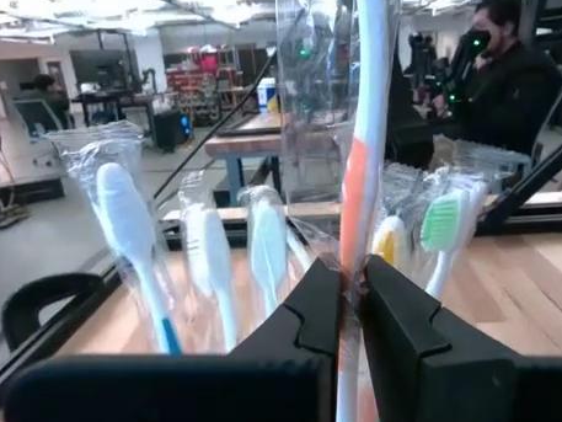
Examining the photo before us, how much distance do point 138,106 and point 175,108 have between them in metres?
0.45

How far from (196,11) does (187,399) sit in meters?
5.04

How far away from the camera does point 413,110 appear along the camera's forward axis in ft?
1.72

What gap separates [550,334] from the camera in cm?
33.8

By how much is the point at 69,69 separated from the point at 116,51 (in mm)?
528

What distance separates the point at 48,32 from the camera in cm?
441.3

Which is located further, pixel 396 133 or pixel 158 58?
pixel 158 58

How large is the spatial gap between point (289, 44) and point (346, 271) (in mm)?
79

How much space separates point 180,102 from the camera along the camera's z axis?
190.56 inches

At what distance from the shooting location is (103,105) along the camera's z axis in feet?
15.96

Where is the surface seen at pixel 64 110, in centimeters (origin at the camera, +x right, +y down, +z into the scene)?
(-238.1, -111.8, 460.9)

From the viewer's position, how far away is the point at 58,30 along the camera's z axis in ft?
14.54

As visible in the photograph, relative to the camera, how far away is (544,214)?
54.8 cm

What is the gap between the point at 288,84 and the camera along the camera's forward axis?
136 millimetres

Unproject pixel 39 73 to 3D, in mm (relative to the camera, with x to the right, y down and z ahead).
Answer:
(-2567, -1477, 4475)

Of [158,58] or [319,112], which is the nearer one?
[319,112]

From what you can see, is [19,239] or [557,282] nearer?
[557,282]
